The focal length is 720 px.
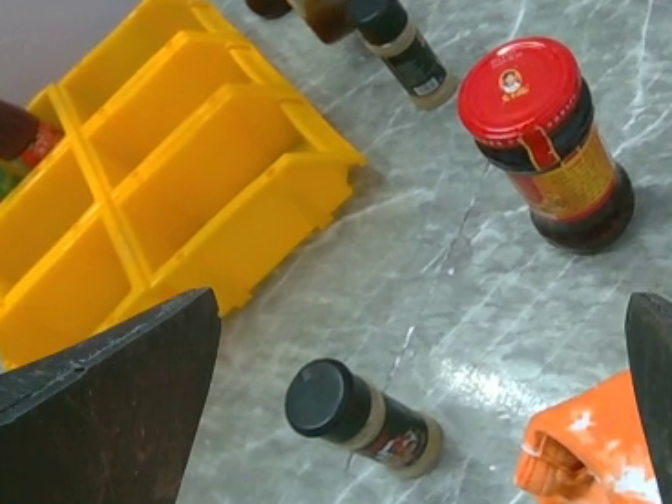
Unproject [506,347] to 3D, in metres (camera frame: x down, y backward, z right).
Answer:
(0.060, -0.441, 0.107)

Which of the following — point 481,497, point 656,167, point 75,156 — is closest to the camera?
point 481,497

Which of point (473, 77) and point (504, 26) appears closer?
point (473, 77)

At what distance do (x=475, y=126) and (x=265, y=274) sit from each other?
27.2 cm

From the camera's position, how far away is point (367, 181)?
577mm

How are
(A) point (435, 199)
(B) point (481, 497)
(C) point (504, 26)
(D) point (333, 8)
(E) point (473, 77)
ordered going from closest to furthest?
1. (E) point (473, 77)
2. (B) point (481, 497)
3. (A) point (435, 199)
4. (C) point (504, 26)
5. (D) point (333, 8)

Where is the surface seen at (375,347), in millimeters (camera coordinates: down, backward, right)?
(65, -498, 28)

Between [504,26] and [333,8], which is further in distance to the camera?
[333,8]

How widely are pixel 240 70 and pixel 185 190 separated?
0.521 ft

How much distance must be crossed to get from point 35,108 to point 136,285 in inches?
13.11

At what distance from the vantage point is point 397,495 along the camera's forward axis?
17.29 inches

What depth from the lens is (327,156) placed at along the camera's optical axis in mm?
536

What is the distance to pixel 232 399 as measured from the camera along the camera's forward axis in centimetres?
55.1

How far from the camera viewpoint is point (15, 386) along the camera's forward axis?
0.329 feet

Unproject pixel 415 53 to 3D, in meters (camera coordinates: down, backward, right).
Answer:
(-0.149, -0.532, 0.060)

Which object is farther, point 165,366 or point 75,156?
point 75,156

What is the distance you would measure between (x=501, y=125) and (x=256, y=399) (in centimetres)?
29.0

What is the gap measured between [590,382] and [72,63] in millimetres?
706

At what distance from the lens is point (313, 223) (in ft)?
1.87

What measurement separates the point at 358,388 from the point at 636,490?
0.14m

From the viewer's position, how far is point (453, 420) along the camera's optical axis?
17.29 inches

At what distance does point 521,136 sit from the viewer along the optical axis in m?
0.34

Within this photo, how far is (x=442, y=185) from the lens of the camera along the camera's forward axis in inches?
20.88
